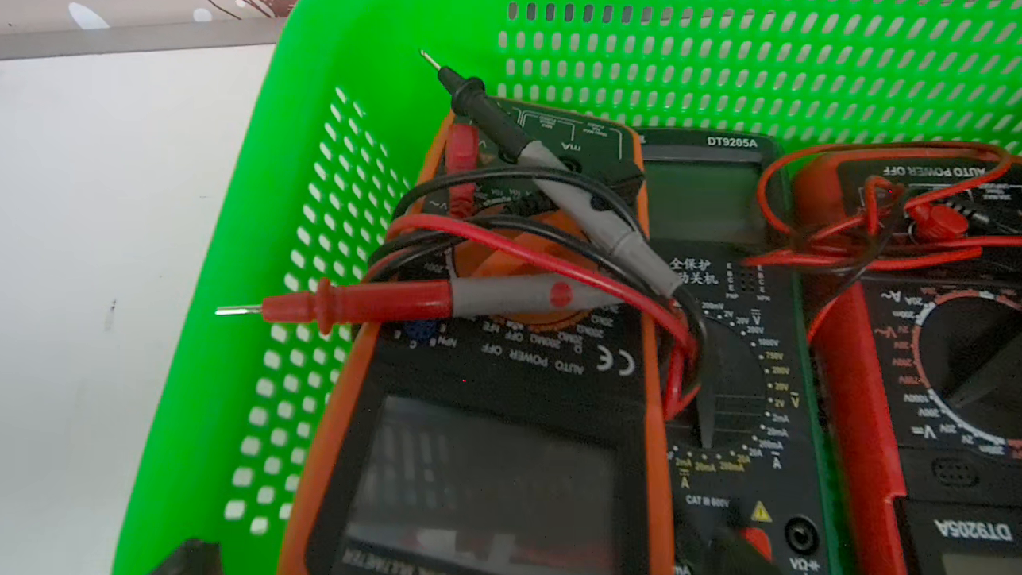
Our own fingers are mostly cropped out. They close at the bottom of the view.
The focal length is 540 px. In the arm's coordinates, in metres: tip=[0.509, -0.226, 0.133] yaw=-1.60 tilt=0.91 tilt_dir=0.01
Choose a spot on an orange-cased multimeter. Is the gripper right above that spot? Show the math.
Orange-cased multimeter: pixel (494, 490)
Going straight down, the gripper lands at: (468, 552)
Gap right in the image ≈ 0.006 m
Gap up in the image ≈ 0.011 m
Image right, in the arm's axes = (cos(yaw), sin(yaw)) = (cos(-1.60), sin(-1.60)) = (-0.029, -1.000)
Image up, in the arm's axes = (-sin(yaw), cos(yaw)) = (1.000, -0.029)
Move = gap right · image right + gap up · image up = 0.006 · (-0.029, -1.000) + 0.011 · (1.000, -0.029) = (0.011, -0.006) m
Goal = tip + move = (0.509, -0.226) + (0.011, -0.006) = (0.520, -0.232) m
Distance to move = √(0.011² + (-0.006)²) = 0.013 m
Lined up (within 0.02 m)? 0.013 < 0.02, so yes
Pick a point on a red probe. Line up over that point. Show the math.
Red probe: pixel (371, 308)
Going straight down, the gripper lands at: (468, 552)
Gap right in the image ≈ -0.022 m
Gap up in the image ≈ 0.048 m
Image right, in the arm's axes = (cos(yaw), sin(yaw)) = (cos(-1.60), sin(-1.60)) = (-0.029, -1.000)
Image up, in the arm's axes = (-sin(yaw), cos(yaw)) = (1.000, -0.029)
Move = gap right · image right + gap up · image up = -0.022 · (-0.029, -1.000) + 0.048 · (1.000, -0.029) = (0.049, 0.021) m
Goal = tip + move = (0.509, -0.226) + (0.049, 0.021) = (0.558, -0.205) m
Distance to move = √(0.049² + 0.021²) = 0.053 m
Lined up before moving (within 0.02 m)? 0.053 ≥ 0.02, so no
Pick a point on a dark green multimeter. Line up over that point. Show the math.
Dark green multimeter: pixel (726, 300)
Going straight down, the gripper lands at: (468, 552)
Gap right in the image ≈ 0.092 m
Gap up in the image ≈ 0.074 m
Image right, in the arm's axes = (cos(yaw), sin(yaw)) = (cos(-1.60), sin(-1.60)) = (-0.029, -1.000)
Image up, in the arm's axes = (-sin(yaw), cos(yaw)) = (1.000, -0.029)
Move = gap right · image right + gap up · image up = 0.092 · (-0.029, -1.000) + 0.074 · (1.000, -0.029) = (0.071, -0.094) m
Goal = tip + move = (0.509, -0.226) + (0.071, -0.094) = (0.580, -0.320) m
Distance to move = √(0.071² + (-0.094)²) = 0.118 m
Lined up before moving (within 0.02 m)? 0.118 ≥ 0.02, so no
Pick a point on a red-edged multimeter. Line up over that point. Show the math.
Red-edged multimeter: pixel (997, 383)
Going straight down, the gripper lands at: (468, 552)
Gap right in the image ≈ 0.167 m
Gap up in the image ≈ 0.042 m
Image right, in the arm's axes = (cos(yaw), sin(yaw)) = (cos(-1.60), sin(-1.60)) = (-0.029, -1.000)
Image up, in the arm's axes = (-sin(yaw), cos(yaw)) = (1.000, -0.029)
Move = gap right · image right + gap up · image up = 0.167 · (-0.029, -1.000) + 0.042 · (1.000, -0.029) = (0.037, -0.168) m
Goal = tip + move = (0.509, -0.226) + (0.037, -0.168) = (0.546, -0.394) m
Distance to move = √(0.037² + (-0.168)²) = 0.172 m
Lined up before moving (within 0.02 m)? 0.172 ≥ 0.02, so no
